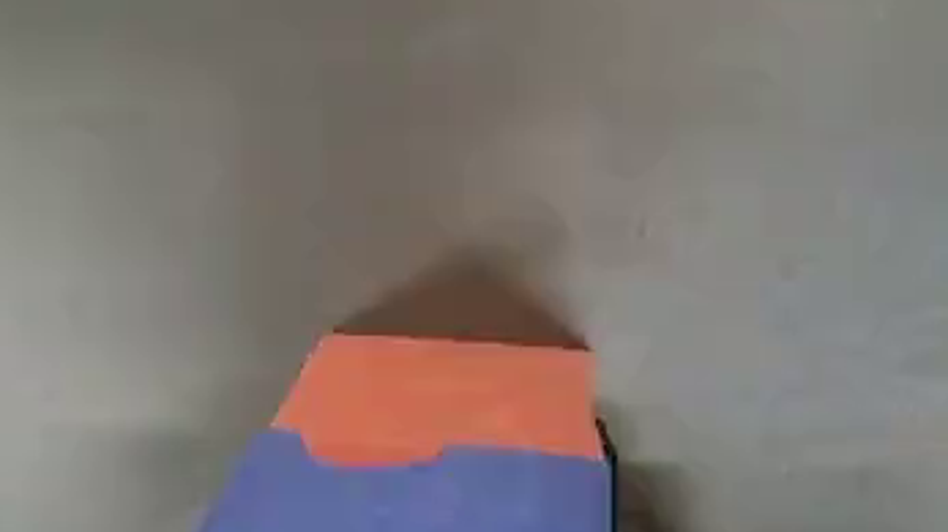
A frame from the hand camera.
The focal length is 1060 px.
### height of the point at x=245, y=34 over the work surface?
The point at x=245, y=34 is 0.0 centimetres above the work surface.

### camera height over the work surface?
The lens's height over the work surface is 21.8 centimetres.

